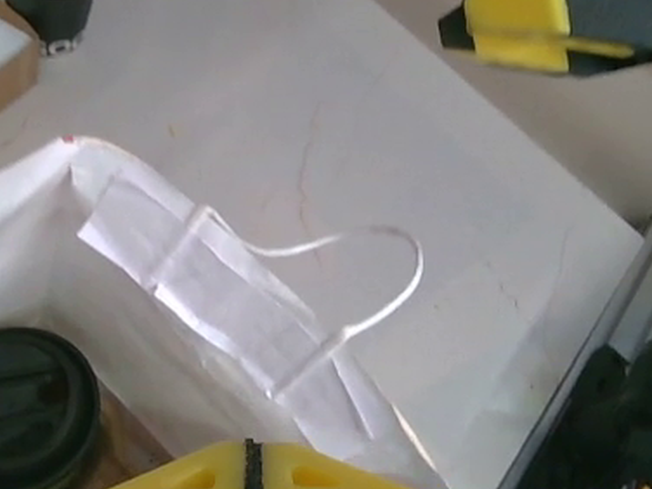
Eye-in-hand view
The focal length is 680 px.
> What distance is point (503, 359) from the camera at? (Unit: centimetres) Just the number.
62.3
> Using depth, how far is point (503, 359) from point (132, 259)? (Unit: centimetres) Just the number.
42.3
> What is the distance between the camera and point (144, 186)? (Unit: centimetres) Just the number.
27.1
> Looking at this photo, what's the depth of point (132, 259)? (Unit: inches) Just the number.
11.3
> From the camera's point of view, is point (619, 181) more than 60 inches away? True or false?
False
